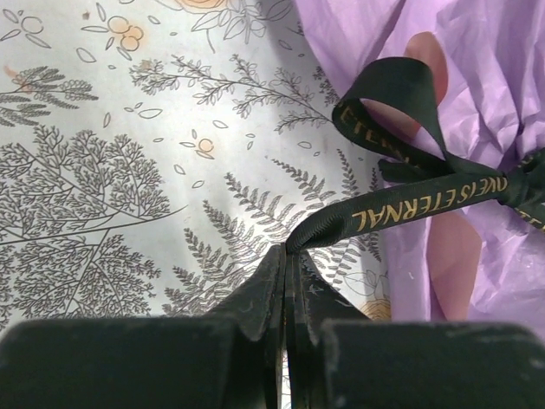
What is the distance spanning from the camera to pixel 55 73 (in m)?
0.182

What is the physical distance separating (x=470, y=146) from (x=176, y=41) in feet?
0.549

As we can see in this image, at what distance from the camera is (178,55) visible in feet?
0.656

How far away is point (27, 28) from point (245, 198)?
5.09 inches

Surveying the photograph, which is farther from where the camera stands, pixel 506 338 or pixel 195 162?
pixel 195 162

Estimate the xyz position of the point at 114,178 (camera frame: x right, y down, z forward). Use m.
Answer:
(-0.078, -0.013, 0.190)

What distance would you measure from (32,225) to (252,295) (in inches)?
5.45

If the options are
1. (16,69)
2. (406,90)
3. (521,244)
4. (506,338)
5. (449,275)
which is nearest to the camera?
(506,338)

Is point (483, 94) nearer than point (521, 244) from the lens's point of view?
Yes

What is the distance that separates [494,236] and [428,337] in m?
0.224

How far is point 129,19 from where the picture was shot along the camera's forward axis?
0.630 feet

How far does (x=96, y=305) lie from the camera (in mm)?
188

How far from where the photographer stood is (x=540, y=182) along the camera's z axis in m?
0.200

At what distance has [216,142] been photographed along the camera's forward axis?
0.206 m

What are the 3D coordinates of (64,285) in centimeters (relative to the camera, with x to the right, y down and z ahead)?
(-9.9, 3.9, 18.4)

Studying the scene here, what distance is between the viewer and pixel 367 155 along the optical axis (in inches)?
9.35

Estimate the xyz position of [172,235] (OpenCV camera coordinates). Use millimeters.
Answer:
(-52, 16, 200)

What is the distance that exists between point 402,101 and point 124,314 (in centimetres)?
16.7

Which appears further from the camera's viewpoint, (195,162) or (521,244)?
(521,244)

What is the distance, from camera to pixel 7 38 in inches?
6.93

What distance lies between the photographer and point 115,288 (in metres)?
0.191

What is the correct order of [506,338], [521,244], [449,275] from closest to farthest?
[506,338] → [449,275] → [521,244]

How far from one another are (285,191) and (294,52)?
0.272 ft
